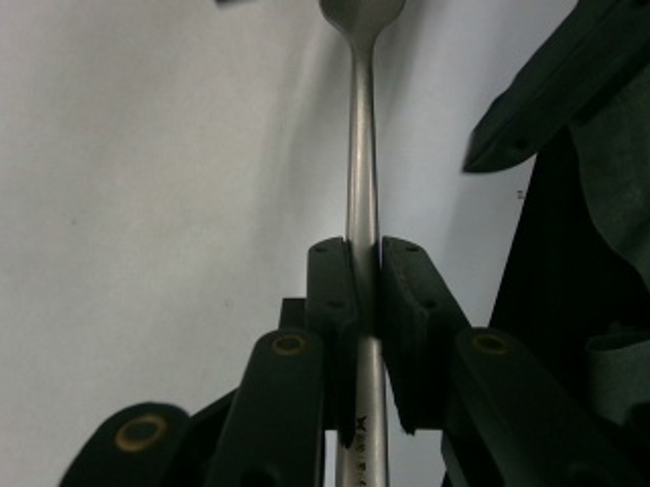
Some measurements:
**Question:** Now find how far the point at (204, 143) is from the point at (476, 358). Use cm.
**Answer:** 11.7 centimetres.

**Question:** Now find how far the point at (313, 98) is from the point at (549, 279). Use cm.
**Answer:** 14.2 centimetres.

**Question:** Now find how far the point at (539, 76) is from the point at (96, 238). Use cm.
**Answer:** 13.6 centimetres.

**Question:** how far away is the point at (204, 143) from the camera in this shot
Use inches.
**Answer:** 5.8 inches.

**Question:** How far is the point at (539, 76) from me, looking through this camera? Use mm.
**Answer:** 78 millimetres.

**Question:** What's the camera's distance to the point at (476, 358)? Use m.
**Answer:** 0.060 metres.

